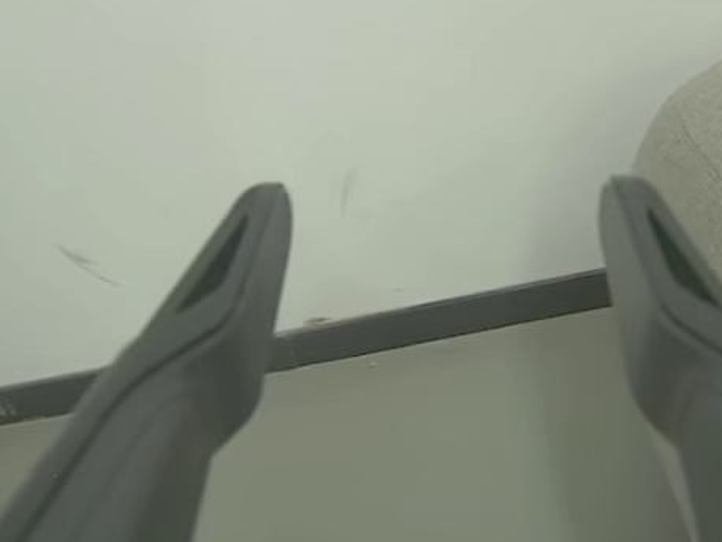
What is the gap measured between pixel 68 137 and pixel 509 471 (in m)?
0.48

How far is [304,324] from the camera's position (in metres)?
0.81

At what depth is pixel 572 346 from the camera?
2.531 ft

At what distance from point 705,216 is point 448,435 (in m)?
0.41

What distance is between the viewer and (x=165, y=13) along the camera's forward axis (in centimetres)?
63.0

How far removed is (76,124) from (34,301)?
21.1cm

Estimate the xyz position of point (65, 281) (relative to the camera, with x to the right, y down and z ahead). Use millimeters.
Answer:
(-286, 9, 792)

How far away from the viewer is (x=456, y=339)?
2.688 feet

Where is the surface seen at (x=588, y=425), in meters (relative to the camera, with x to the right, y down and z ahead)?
(0.204, 0.136, 0.691)

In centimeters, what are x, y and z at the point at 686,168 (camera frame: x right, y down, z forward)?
(16.4, -5.1, 38.4)

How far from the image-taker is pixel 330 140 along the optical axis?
68.8 centimetres

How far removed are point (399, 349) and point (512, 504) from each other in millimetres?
227

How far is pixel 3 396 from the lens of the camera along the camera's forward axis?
88.0cm

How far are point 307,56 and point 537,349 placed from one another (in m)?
0.36

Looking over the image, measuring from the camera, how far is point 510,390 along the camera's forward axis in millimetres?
748

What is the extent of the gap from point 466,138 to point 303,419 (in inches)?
12.54

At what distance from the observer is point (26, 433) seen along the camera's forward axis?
87.2 centimetres

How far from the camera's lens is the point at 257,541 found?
2.249 feet
